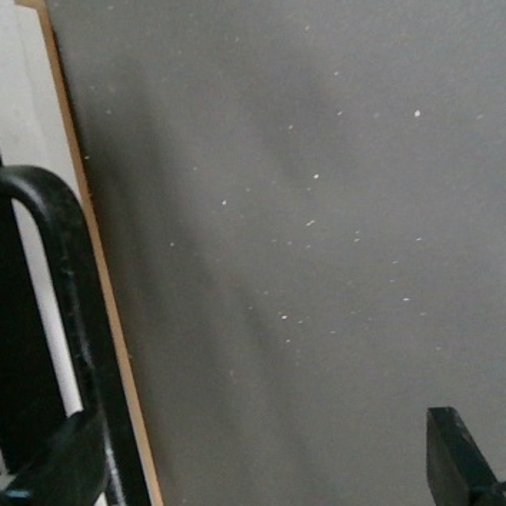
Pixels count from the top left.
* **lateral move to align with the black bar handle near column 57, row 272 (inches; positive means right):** -2.3
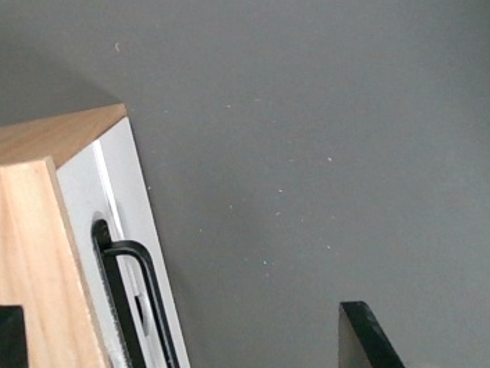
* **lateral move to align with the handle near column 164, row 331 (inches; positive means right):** -1.3
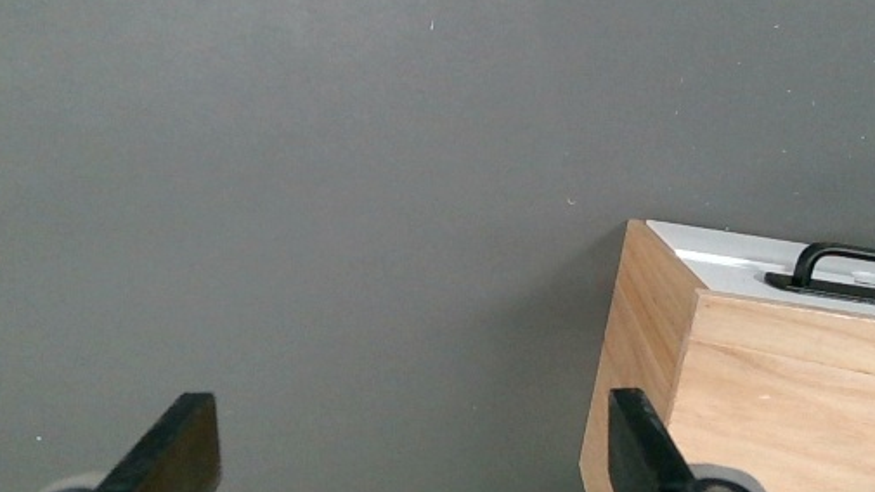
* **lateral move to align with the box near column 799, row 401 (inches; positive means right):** +9.0
